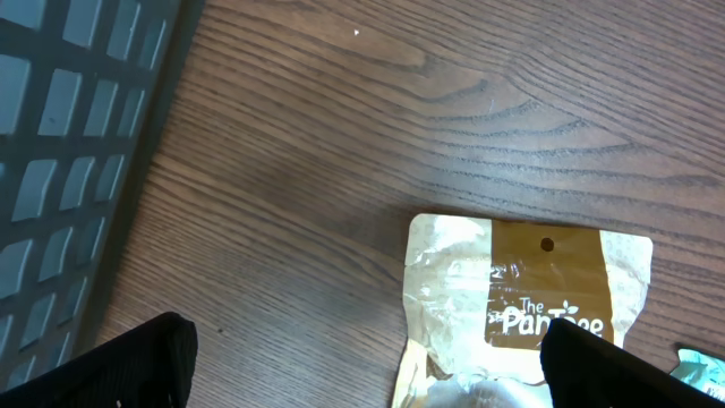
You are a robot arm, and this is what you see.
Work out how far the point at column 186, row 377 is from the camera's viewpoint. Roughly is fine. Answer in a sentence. From where the picture was taken, the point at column 186, row 377 is about 0.10 meters away.
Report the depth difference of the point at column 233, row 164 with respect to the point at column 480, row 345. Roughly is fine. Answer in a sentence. Seen from the camera, the point at column 233, row 164 lies further off than the point at column 480, row 345 by about 0.04 meters.
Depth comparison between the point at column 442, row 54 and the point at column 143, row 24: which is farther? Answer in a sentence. When the point at column 442, row 54 and the point at column 143, row 24 are compared by camera distance, the farther is the point at column 442, row 54.
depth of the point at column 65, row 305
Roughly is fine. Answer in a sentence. The point at column 65, row 305 sits 0.20 meters from the camera.
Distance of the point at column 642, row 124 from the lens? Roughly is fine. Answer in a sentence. The picture puts the point at column 642, row 124 at a depth of 0.21 meters.
